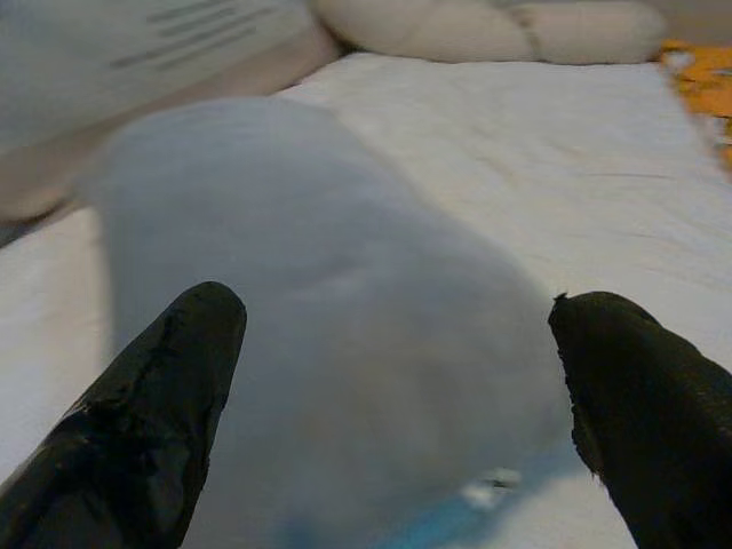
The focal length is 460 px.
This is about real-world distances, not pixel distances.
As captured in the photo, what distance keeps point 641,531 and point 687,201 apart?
57.4cm

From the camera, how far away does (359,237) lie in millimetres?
235

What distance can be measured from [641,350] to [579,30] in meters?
1.08

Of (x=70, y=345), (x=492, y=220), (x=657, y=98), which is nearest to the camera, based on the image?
(x=70, y=345)

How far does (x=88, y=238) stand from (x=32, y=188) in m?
0.11

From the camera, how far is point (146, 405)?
6.2 centimetres

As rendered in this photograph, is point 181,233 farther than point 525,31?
No

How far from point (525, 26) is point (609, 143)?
0.47 m

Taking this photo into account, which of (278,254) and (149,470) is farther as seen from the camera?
(278,254)

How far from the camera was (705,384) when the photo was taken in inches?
2.56

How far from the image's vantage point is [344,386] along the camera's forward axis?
0.624 feet

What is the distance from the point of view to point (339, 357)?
7.70 inches

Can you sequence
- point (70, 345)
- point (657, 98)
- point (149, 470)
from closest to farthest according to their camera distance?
point (149, 470), point (70, 345), point (657, 98)

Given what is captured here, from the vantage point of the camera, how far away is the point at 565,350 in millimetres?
97

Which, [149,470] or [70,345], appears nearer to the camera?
[149,470]

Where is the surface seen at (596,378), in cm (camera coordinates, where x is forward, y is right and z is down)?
(8.4, 4.2, 1.9)

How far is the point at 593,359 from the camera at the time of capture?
86 millimetres

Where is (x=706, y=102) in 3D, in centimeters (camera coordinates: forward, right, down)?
(75.0, 55.4, -27.2)

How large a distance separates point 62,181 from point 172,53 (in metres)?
0.26

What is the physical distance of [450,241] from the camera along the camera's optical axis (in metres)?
0.23

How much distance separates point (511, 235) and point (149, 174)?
1.158ft

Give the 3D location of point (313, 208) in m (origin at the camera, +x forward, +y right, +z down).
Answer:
(0.250, -0.026, -0.033)

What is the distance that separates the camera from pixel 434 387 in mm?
194
